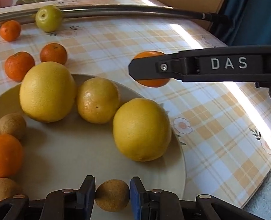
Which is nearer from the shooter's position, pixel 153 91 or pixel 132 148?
pixel 132 148

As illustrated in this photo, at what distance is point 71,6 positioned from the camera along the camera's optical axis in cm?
38.3

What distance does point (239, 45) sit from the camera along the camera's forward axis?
0.600 metres

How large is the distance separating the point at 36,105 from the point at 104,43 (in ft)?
0.696

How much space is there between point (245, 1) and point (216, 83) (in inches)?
18.48

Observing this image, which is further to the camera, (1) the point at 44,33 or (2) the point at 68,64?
(1) the point at 44,33

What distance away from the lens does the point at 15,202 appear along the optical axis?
0.079 meters

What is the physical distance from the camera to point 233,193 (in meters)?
0.223

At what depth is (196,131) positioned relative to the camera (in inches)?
10.80

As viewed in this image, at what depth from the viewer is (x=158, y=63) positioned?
165 mm

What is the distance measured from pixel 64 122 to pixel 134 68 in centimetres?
9.3

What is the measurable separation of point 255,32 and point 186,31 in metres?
0.215

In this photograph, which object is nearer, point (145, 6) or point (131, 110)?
point (131, 110)

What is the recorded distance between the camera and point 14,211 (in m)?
0.071

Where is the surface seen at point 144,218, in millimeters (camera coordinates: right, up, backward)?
(5, -53, -98)

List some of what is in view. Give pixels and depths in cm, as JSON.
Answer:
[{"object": "small brown fruit", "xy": [112, 196], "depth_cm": 12.6}]

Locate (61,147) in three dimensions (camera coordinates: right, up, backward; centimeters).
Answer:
(-6.9, -3.5, -19.7)

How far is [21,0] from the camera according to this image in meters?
0.649
